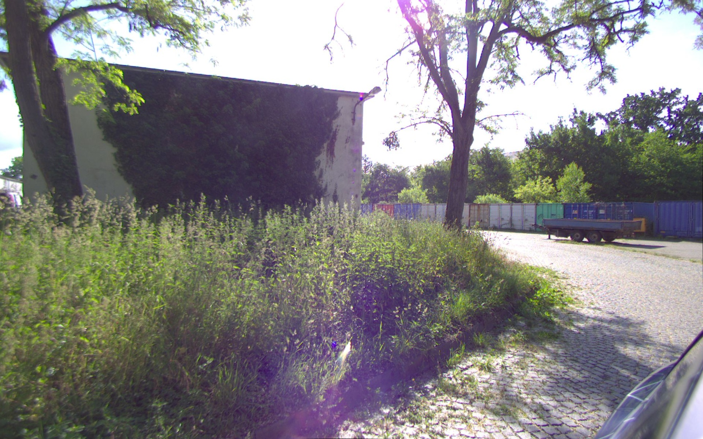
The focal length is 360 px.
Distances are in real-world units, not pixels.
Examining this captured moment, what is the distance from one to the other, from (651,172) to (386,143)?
48678 millimetres

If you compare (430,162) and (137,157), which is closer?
(137,157)

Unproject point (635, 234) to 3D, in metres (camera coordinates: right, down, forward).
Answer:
(17.35, 1.10, 21.87)

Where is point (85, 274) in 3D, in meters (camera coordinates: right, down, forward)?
(-2.41, 0.53, 3.35)

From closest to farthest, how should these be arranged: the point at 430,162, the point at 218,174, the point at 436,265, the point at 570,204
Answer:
the point at 436,265, the point at 218,174, the point at 570,204, the point at 430,162

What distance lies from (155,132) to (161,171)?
1.02m

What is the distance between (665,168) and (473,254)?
4977 cm

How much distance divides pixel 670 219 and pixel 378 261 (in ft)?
97.9

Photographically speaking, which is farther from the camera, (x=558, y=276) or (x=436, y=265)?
(x=558, y=276)

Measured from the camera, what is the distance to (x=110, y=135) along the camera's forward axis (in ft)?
31.3

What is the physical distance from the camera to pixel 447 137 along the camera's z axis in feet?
37.4

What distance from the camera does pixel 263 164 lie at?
37.6ft

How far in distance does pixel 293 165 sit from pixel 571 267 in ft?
30.0

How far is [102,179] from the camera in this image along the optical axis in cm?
956

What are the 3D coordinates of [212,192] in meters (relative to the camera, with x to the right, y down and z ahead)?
(-4.04, -0.66, 10.94)

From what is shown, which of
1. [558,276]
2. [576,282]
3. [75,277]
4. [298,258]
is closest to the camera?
[75,277]

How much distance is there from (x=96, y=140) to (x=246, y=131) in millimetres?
3935

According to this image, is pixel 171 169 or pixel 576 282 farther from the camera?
pixel 171 169

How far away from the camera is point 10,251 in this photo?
3.10 metres

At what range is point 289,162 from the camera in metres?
11.7

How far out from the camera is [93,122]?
9.38 meters

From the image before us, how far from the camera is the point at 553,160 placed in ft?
193

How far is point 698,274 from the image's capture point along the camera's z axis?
30.8ft
